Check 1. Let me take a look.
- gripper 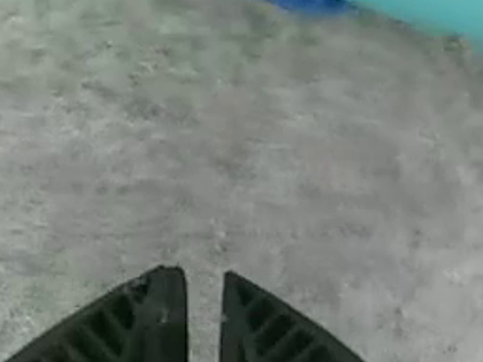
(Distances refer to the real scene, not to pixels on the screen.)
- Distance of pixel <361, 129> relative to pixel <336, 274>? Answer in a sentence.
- Pixel <361, 129> lies at a distance from pixel <336, 274> of about 4.2cm.
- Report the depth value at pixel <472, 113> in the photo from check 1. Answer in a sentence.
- The distance from the camera to pixel <472, 113> in the photo from check 1 is 23.0cm.
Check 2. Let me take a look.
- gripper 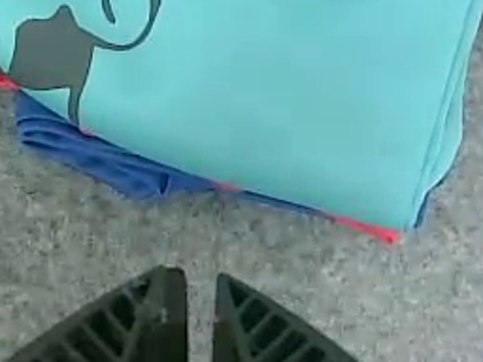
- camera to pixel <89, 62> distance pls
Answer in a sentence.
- Pixel <89, 62> is at a depth of 22.4cm.
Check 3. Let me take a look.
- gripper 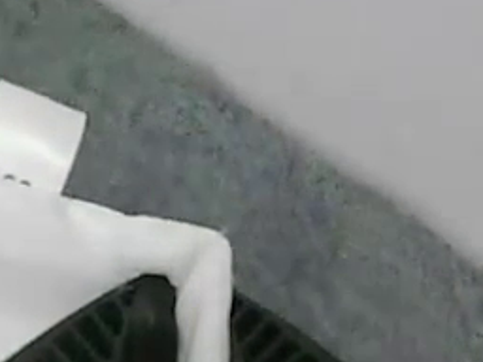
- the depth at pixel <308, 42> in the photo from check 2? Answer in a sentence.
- Relative to the camera, pixel <308, 42> in the photo from check 2 sits at a depth of 23.0cm.
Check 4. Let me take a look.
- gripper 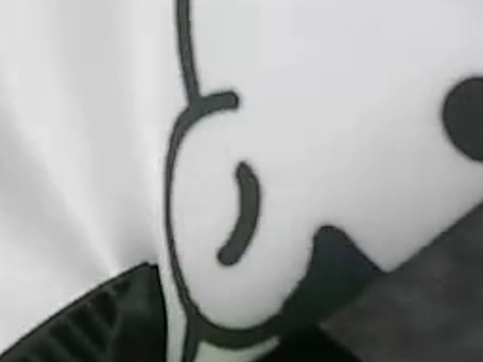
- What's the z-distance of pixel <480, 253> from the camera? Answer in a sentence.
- The scene depth at pixel <480, 253> is 16.1cm.
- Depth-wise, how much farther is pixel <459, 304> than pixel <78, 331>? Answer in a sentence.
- The difference in camera distance, pixel <459, 304> minus pixel <78, 331>, is 5.3cm.
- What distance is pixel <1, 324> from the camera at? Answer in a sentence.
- The distance between the camera and pixel <1, 324> comes out to 14.8cm.
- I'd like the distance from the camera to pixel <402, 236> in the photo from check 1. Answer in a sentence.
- The distance from the camera to pixel <402, 236> in the photo from check 1 is 23.9cm.
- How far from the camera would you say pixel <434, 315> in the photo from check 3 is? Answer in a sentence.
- The distance between the lens and pixel <434, 315> in the photo from check 3 is 33.1cm.
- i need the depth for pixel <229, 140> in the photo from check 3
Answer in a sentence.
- The distance between the lens and pixel <229, 140> in the photo from check 3 is 31.8cm.
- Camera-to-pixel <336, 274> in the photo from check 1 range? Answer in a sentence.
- The camera sees pixel <336, 274> in the photo from check 1 at a depth of 24.1cm.
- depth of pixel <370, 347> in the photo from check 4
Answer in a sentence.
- Pixel <370, 347> in the photo from check 4 has a depth from the camera of 16.9cm.
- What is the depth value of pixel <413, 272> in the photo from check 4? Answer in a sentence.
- Relative to the camera, pixel <413, 272> in the photo from check 4 sits at a depth of 16.2cm.
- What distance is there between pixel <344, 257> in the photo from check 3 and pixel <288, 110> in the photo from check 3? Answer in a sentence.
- The direct distance between pixel <344, 257> in the photo from check 3 and pixel <288, 110> in the photo from check 3 works out to 6.1cm.
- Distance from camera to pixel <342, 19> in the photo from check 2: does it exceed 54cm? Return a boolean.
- false
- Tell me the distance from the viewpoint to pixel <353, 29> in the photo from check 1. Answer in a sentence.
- The depth of pixel <353, 29> in the photo from check 1 is 22.2cm.
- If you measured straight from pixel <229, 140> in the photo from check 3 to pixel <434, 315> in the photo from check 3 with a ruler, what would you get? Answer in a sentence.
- The straight-line distance between pixel <229, 140> in the photo from check 3 and pixel <434, 315> in the photo from check 3 is 10.4cm.
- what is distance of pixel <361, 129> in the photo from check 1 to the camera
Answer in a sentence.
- The camera sees pixel <361, 129> in the photo from check 1 at a depth of 22.9cm.
